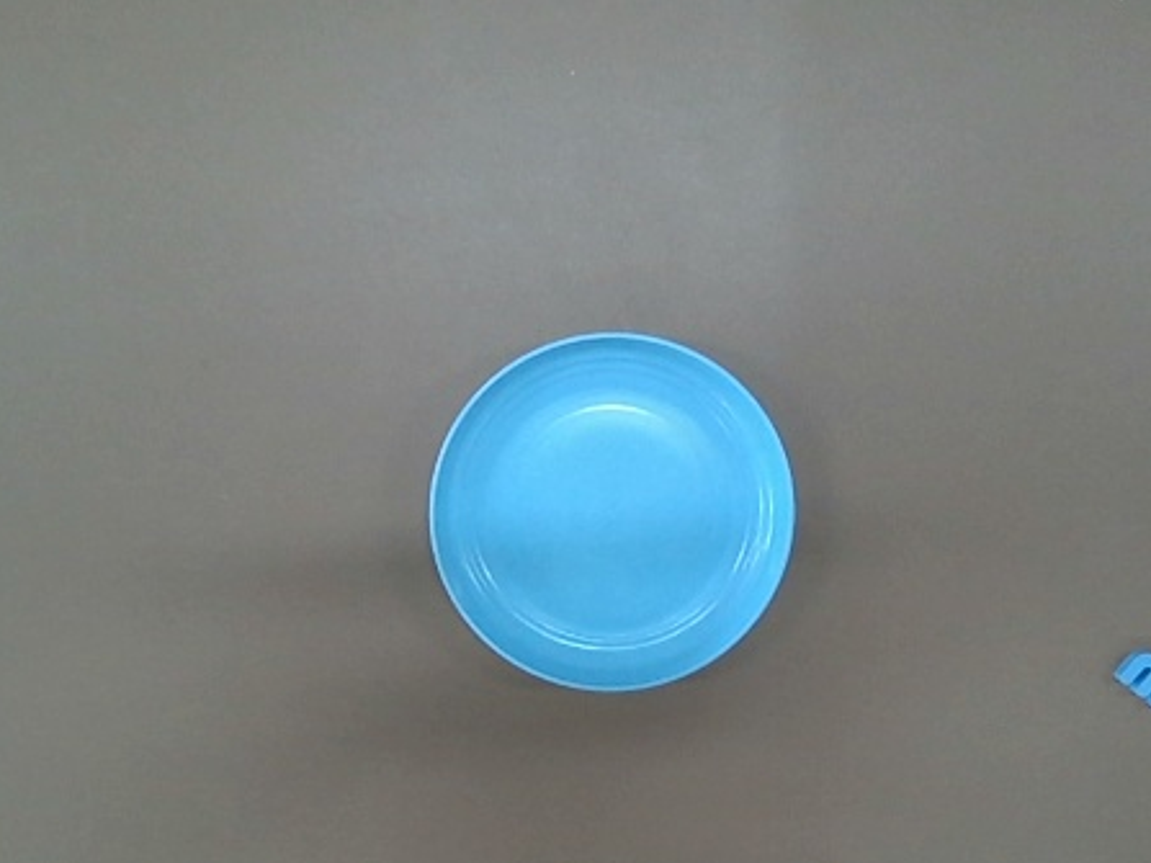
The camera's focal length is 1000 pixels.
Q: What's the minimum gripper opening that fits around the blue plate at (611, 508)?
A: My estimate is 7.7 in.
